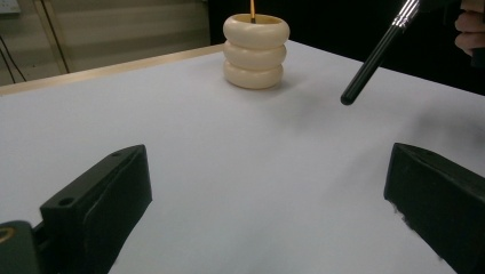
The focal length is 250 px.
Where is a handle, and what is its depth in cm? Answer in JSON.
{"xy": [375, 56], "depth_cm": 20.3}
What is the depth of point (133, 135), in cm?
28.1
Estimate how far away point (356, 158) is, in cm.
27.5
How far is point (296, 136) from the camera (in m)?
0.30
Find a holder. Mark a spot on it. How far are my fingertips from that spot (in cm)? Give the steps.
Where the fingertips would meet: at (263, 153), depth ≈ 11.4 cm
Holder: at (255, 51), depth ≈ 36.6 cm
Forward = object depth - fingertip depth = 36.6 - 11.4 = 25.2 cm
Right of the fingertips ≈ 1.0 cm
Down from the fingertips ≈ -13.4 cm
Total distance = √(forward² + right² + down²) = √(25.2² + 1.0² + (-13.4)²) = 28.6 cm
